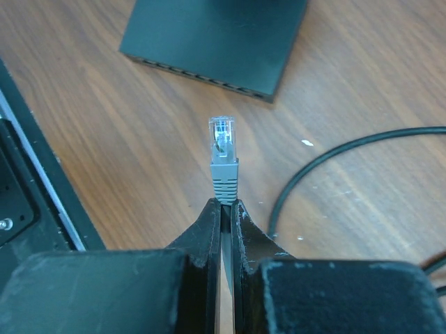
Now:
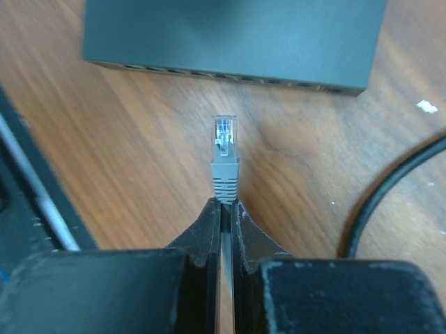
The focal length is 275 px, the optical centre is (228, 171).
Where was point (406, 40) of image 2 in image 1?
[291, 107]
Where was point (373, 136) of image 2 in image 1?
[279, 160]
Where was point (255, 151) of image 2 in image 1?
hidden
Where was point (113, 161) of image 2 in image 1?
[119, 183]
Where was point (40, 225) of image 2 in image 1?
[61, 232]
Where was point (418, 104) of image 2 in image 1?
[301, 141]
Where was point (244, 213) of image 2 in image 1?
on the gripper
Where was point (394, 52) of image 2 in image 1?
[286, 114]
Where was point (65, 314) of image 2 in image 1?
on the gripper
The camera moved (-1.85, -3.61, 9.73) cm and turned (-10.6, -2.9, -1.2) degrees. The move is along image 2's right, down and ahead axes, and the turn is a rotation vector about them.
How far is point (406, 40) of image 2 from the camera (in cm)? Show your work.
Same point in image 1: (291, 107)
Lens distortion: small
Without the rotation = (291, 107) rotated by (10.6, 2.9, 1.2) degrees = (312, 51)
Shift in x = 312 - 406 = -94 px
Pixels from centre = 312 - 228 = 84 px
Depth = (focal length * move right - pixels from centre * move ahead) / shift = (275 * (-1.85) - 84 * 9.73) / (-94) = (-508.75 - 817.32) / (-94) = -1326.07 / (-94) = 14.1 cm
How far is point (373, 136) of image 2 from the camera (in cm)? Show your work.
Same point in image 1: (279, 160)
Lens distortion: small
Without the rotation = (279, 160) rotated by (10.6, 2.9, 1.2) degrees = (296, 109)
Shift in x = 296 - 373 = -77 px
Pixels from centre = 296 - 228 = 68 px
Depth = (focal length * move right - pixels from centre * move ahead) / shift = (275 * (-1.85) - 68 * 9.73) / (-77) = (-508.75 - 661.64) / (-77) = -1170.39 / (-77) = 15.2 cm
